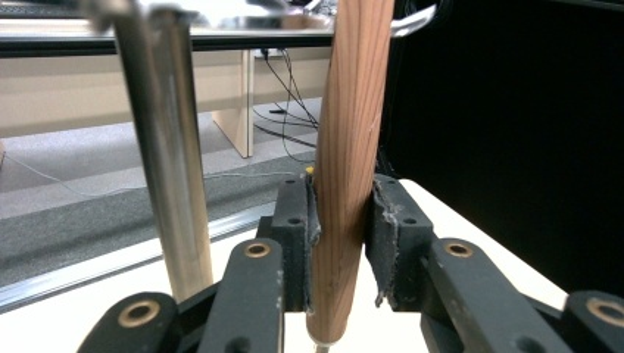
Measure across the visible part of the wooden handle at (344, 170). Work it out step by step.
True size ≈ 1.6 cm
Endpoints: (316, 166), (373, 174)
Size in pixels = √((373 - 316)² + (174 - 166)²) = 58 px
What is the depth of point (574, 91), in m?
0.876
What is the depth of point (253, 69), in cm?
164.2
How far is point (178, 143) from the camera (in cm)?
10.1
